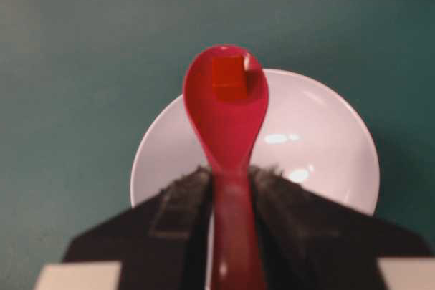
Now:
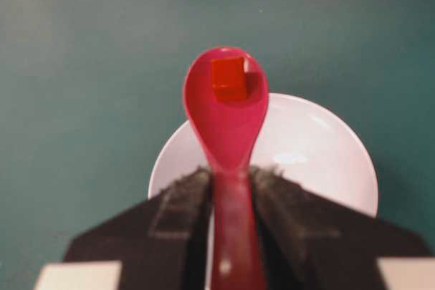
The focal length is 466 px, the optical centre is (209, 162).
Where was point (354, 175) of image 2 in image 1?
[353, 155]
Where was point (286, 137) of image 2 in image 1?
[278, 118]
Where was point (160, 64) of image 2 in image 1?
[144, 47]
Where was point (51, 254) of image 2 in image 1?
[36, 257]
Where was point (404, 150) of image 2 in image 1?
[408, 124]
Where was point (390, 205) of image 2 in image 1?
[396, 185]
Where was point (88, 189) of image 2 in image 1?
[72, 185]
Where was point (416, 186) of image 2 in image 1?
[423, 163]
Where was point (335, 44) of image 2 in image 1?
[329, 14]
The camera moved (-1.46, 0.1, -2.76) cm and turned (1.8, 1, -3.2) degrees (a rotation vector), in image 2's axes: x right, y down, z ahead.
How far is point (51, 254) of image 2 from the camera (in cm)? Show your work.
Match in image 1: (36, 257)
Lens distortion: small
With the camera's turn undone = (36, 257) rotated by (-1.8, -1, 3.2) degrees = (20, 263)
Shift in x = 20 − 51 = -31 px
Pixels from centre = 20 − 209 = -189 px
Depth = (focal length × move right − pixels from centre × move ahead) / shift = (466 × (-1.46) − (-189) × (-2.76)) / (-31) = (-680.36 − 521.64) / (-31) = -1202 / (-31) = 38.8 cm
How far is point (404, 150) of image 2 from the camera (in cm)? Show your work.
Match in image 1: (408, 124)
Lens distortion: small
With the camera's turn undone = (408, 124) rotated by (-1.8, -1, 3.2) degrees = (400, 150)
Shift in x = 400 − 404 = -4 px, too small to triangulate
Depth by eye ≈ 38.1 cm
